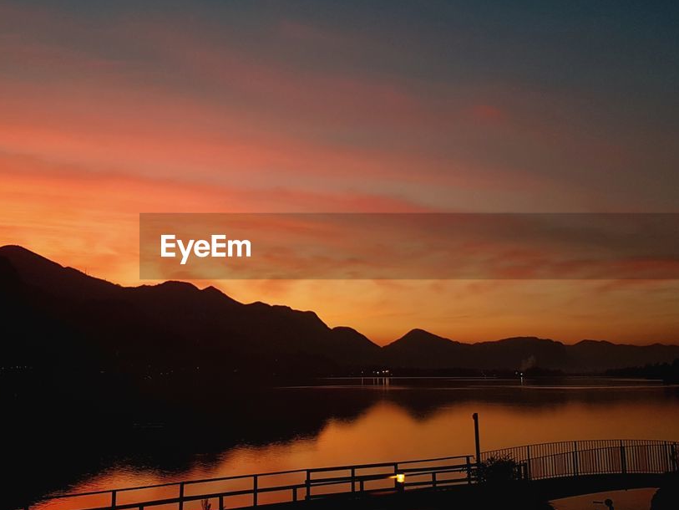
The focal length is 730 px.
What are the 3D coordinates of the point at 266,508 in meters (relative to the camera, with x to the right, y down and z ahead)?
(-2.80, 9.68, 27.97)

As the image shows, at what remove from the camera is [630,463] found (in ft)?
249

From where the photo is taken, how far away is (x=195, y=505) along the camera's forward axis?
197 ft

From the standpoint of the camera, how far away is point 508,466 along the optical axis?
4056 cm

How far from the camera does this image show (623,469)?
41871 mm

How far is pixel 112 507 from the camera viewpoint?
987 inches

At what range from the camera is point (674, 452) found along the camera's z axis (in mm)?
43948

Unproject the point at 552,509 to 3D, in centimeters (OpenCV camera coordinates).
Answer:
(1155, 1385, 4076)

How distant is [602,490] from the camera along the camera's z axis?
39.4 meters

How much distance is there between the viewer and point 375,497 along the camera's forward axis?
31.2 m

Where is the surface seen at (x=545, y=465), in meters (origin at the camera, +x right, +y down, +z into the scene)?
(20.56, 21.02, 74.77)

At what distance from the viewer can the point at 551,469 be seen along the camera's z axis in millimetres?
69832
